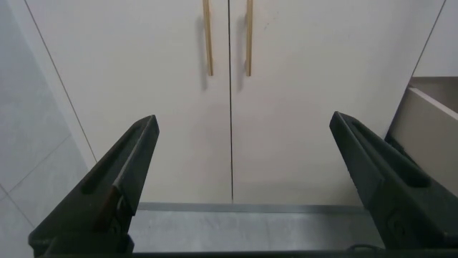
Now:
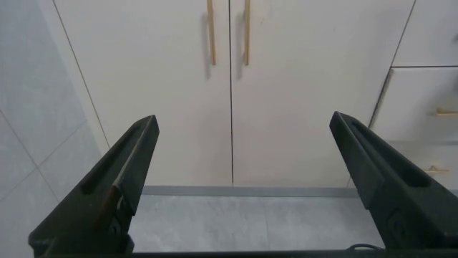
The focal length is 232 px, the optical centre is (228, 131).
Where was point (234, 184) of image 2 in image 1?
[234, 201]
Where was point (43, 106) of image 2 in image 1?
[15, 123]
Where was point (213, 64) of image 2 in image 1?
[210, 74]
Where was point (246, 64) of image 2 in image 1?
[248, 74]
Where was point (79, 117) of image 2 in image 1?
[60, 132]
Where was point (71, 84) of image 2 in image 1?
[50, 95]
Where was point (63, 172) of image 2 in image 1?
[42, 195]
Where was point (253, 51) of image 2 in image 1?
[256, 59]
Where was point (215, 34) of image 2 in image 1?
[212, 40]
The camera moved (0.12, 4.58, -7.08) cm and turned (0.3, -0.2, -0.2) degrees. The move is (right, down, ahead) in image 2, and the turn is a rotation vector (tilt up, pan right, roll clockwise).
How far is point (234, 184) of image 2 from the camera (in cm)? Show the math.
Same point in image 1: (234, 201)
Lens distortion: small
With the camera's turn undone = (234, 201) rotated by (-0.3, 0.2, 0.2) degrees = (235, 202)
Parallax in y = 202 - 184 = 18 px
Pixels from centre = 202 - 131 = 71 px
Depth = (focal length * move down - pixels from centre * move ahead) / parallax = (232 * 4.58 - 71 * (-7.08)) / 18 = (1062.56 - (-502.68)) / 18 = 1565.24 / 18 = 87.0 cm
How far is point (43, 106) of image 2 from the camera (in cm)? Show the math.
Same point in image 1: (15, 123)
Lens distortion: too large to triangulate
Depth by eye: about 55.3 cm
